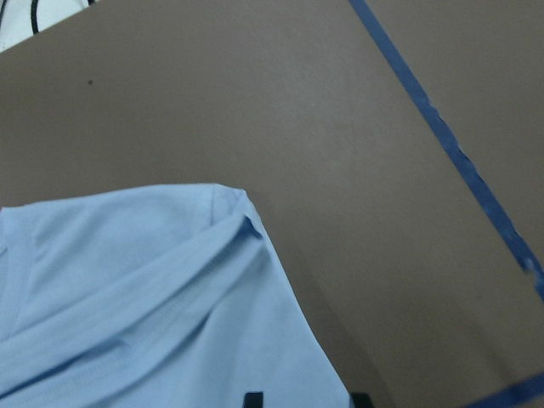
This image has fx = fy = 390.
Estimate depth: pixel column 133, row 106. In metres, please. Approximately 0.307 m
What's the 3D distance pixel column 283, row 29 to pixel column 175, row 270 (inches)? Approximately 7.8 in
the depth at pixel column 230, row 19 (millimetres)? Approximately 315 mm
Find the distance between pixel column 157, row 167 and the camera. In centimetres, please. Approximately 28.7 cm
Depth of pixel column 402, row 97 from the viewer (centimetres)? Approximately 26.8 cm
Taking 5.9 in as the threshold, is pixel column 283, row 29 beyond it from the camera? Yes
